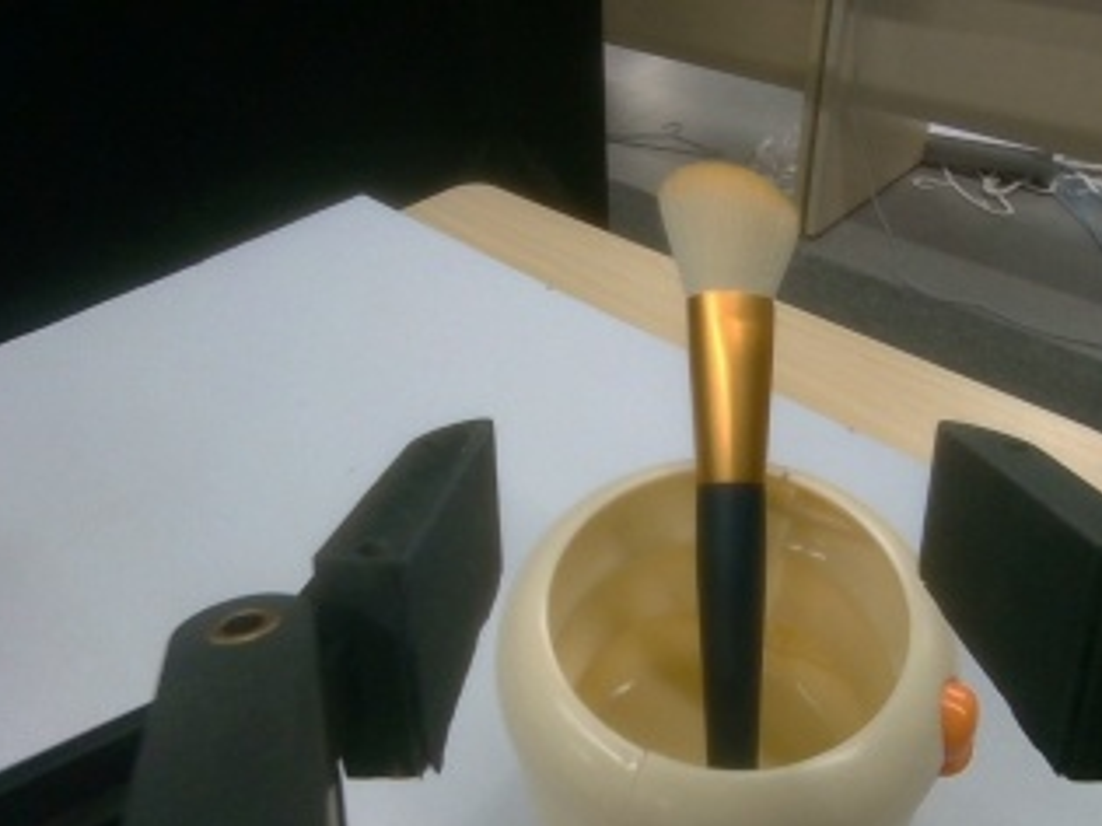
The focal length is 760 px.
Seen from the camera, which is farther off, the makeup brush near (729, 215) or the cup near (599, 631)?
cup
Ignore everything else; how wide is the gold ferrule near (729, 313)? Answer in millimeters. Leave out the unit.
19
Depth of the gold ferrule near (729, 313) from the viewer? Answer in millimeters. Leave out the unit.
187
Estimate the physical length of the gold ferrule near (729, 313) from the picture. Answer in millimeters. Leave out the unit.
46
